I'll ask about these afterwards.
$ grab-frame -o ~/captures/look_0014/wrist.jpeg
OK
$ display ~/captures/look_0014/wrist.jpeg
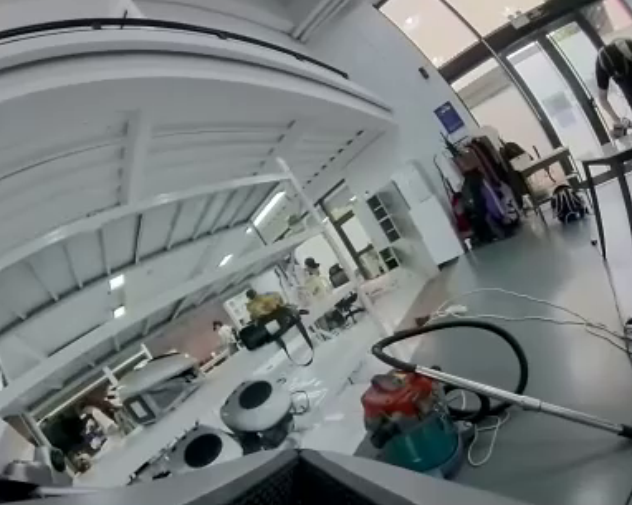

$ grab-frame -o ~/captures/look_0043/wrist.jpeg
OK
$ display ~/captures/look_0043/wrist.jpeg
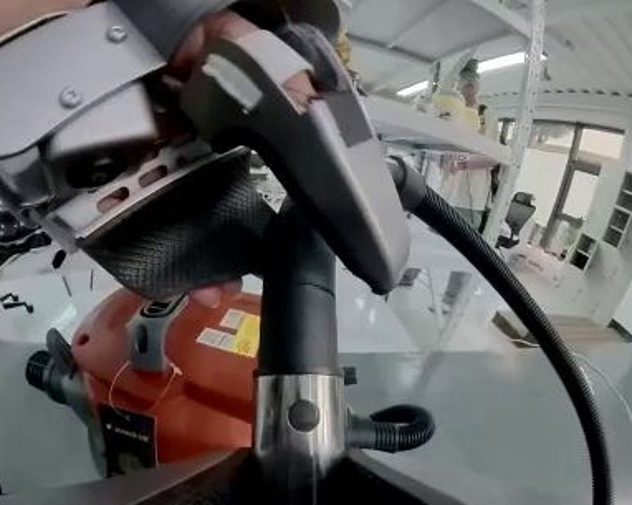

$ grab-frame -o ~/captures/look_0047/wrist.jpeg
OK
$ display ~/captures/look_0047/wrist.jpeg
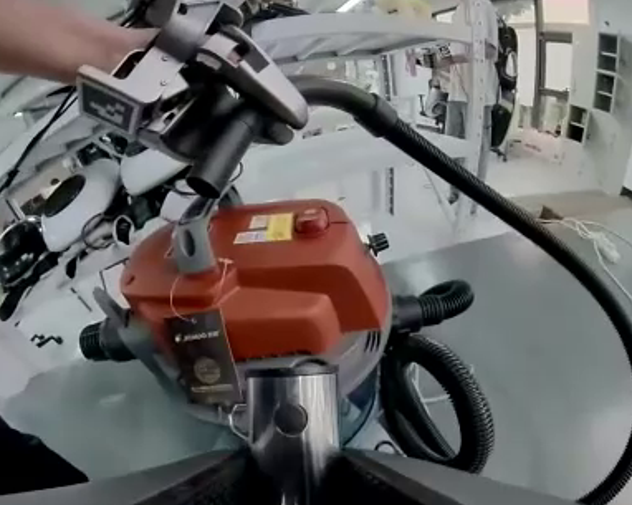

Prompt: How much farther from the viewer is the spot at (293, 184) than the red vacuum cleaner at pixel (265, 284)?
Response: 1.7ft.

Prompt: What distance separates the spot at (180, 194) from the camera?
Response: 2.0ft.

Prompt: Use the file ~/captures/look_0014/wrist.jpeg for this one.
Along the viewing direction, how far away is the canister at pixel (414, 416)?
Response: 2.2ft.

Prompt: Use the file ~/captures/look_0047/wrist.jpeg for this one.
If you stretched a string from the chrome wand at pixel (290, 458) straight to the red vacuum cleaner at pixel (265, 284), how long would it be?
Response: 0.5ft.

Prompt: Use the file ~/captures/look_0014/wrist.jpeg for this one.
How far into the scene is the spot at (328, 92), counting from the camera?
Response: 9.3ft.

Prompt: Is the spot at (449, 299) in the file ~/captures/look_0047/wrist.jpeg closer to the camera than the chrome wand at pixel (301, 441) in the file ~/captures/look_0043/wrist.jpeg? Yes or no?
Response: No.

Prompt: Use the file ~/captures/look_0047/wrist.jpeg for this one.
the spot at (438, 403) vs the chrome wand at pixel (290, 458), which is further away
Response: The spot at (438, 403).

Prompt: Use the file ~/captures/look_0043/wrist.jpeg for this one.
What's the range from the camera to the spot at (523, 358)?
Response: 2.9ft.

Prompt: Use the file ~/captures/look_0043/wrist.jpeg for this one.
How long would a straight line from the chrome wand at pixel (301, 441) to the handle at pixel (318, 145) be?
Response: 0.3ft.

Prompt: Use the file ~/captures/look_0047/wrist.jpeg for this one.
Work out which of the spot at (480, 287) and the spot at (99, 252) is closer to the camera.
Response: The spot at (99, 252).

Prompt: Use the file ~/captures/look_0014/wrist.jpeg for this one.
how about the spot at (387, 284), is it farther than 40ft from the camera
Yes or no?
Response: No.

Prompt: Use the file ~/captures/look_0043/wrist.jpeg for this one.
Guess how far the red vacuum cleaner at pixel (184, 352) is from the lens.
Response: 0.6ft.

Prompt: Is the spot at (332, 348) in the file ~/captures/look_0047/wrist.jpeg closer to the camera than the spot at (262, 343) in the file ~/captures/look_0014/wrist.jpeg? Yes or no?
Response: Yes.

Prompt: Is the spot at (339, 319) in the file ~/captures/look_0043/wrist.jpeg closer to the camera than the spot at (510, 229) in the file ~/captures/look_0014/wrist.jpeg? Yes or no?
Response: Yes.

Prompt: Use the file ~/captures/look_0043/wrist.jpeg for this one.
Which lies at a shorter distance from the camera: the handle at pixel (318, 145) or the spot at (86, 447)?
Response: The handle at pixel (318, 145).

